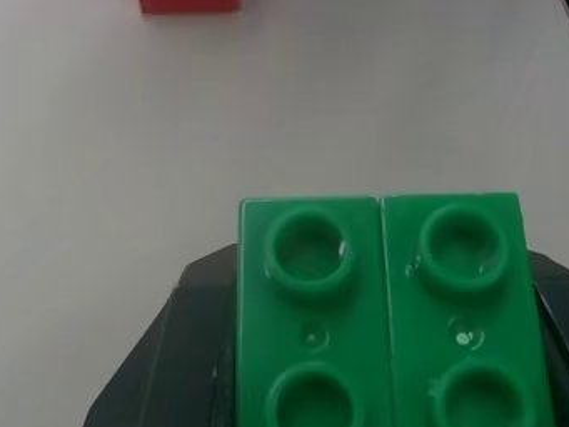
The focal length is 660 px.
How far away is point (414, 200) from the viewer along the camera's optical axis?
77 millimetres

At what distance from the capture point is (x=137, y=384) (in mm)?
65

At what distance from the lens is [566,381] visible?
0.067 m

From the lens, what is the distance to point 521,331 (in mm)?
71

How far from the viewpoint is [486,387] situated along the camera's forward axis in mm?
69

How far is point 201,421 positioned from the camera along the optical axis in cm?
6.1

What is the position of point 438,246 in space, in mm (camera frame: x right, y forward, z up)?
(18, 76, -4)

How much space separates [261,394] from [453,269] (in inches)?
1.01

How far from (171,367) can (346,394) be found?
0.060 feet

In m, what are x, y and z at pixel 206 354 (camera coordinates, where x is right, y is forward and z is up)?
(-0.008, 0.068, -0.015)

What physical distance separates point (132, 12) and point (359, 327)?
164 millimetres

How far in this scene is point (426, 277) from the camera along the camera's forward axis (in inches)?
2.83

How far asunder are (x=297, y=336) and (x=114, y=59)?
147mm

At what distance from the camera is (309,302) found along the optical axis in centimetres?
7.3

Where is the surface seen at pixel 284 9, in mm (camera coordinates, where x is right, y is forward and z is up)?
(0, 204, 63)

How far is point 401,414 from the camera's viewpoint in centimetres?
6.8
